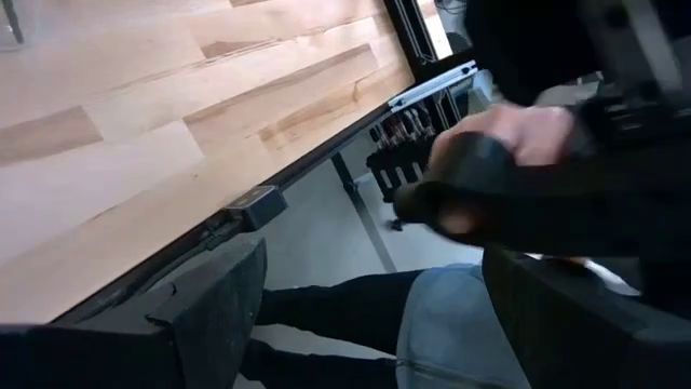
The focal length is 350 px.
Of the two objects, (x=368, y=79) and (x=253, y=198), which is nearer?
(x=253, y=198)

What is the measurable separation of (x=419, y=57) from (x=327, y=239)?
110.4cm

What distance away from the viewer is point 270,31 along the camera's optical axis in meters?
0.425

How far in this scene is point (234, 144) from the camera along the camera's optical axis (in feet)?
1.232

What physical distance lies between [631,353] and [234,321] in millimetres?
84

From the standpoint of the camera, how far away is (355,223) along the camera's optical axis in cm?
175.5

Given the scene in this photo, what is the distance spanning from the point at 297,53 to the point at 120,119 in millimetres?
233

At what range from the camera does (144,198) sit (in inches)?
12.11

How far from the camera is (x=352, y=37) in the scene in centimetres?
53.3

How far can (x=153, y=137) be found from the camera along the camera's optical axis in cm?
31.9

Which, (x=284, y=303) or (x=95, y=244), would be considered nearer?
(x=95, y=244)

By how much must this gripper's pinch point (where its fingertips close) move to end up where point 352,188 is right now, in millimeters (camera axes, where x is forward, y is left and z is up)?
(1641, -13, 63)

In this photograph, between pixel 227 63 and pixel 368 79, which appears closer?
pixel 227 63

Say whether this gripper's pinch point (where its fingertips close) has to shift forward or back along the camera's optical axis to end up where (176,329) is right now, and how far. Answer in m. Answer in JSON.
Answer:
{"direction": "back", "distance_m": 0.046}

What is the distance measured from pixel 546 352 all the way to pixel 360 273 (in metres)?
1.687

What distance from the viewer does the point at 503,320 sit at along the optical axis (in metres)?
0.103

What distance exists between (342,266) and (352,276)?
0.079m

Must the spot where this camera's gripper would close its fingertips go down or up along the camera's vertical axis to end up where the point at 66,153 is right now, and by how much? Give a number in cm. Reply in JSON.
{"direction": "up", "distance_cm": 5.3}

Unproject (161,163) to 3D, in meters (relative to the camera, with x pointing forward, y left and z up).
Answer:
(0.321, 0.172, 0.031)

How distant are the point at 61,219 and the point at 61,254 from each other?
0.026m

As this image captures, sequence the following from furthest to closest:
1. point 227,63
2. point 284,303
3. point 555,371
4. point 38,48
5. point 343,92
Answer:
point 284,303, point 343,92, point 227,63, point 38,48, point 555,371

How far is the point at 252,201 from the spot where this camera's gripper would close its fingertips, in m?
0.240

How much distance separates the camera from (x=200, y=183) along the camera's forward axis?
1.132 feet

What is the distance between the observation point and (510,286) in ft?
0.320

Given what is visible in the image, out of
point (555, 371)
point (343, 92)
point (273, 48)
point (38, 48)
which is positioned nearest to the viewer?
point (555, 371)

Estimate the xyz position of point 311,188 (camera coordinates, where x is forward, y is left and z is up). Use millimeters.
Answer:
(1581, 164, 39)

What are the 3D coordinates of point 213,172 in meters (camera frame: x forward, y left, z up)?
(0.355, 0.137, 0.025)
